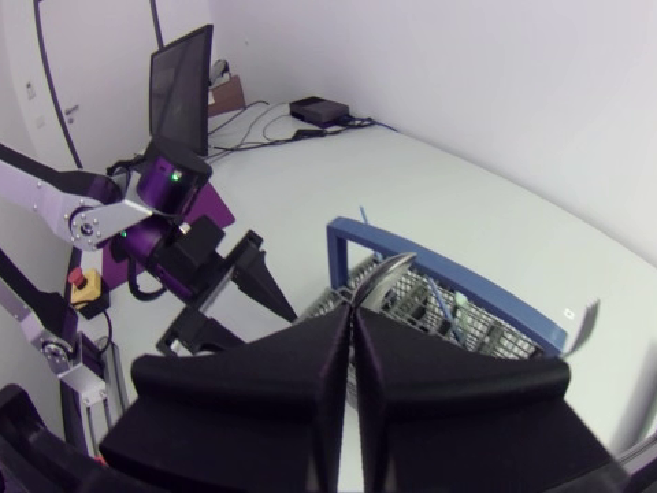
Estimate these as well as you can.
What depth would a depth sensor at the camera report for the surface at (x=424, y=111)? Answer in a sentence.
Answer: The camera sees the surface at (x=424, y=111) at a depth of 77.8 cm.
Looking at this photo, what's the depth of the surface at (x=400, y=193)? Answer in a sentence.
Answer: Looking through the camera, the surface at (x=400, y=193) is about 65.1 cm away.
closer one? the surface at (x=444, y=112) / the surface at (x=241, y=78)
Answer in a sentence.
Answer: Comparing how far the surface at (x=444, y=112) and the surface at (x=241, y=78) are from the camera, the nearer is the surface at (x=444, y=112).
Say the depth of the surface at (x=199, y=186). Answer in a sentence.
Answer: From where the picture was taken, the surface at (x=199, y=186) is about 27.0 cm away.
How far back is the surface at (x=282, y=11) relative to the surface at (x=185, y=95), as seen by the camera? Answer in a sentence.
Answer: The depth of the surface at (x=282, y=11) minus the depth of the surface at (x=185, y=95) comes out to 29.1 cm.
